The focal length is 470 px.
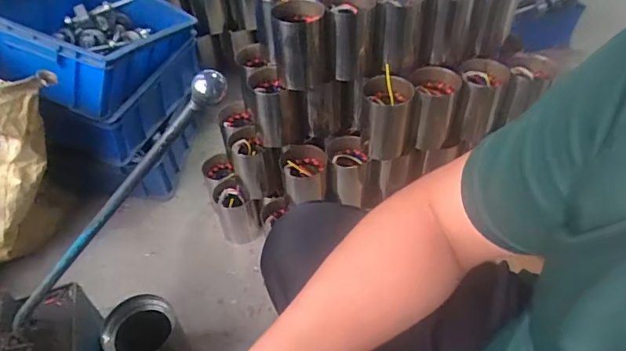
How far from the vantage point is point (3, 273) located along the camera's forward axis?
1.065 m

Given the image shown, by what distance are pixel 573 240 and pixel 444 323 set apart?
0.262 m

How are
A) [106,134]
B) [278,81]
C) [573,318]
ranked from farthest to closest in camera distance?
[106,134]
[278,81]
[573,318]

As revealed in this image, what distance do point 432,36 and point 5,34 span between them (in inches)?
31.75

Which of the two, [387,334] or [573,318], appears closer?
[573,318]

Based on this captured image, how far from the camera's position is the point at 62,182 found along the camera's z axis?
1.141 meters

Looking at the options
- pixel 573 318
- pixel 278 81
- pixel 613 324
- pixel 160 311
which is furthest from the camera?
pixel 278 81

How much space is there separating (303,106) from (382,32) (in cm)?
20.8

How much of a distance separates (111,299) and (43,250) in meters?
0.225

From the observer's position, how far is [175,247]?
1129 mm

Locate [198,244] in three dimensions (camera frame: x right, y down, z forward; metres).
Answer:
(-0.277, 0.169, 1.139)

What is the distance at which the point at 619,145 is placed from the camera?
254 mm

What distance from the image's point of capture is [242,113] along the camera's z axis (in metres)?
1.074

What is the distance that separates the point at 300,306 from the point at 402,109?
0.513 m

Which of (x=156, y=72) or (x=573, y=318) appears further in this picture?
(x=156, y=72)

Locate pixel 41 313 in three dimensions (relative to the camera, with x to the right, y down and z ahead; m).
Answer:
(-0.403, 0.206, 0.697)

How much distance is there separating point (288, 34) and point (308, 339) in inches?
21.76

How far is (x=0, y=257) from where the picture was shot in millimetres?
1001

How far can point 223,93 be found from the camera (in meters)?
0.371

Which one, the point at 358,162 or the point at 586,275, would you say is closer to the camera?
the point at 586,275

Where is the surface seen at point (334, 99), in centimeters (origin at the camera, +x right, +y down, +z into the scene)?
(4.3, -15.2, 94.3)

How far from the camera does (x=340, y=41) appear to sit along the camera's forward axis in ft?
2.753

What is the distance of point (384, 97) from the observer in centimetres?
91.9
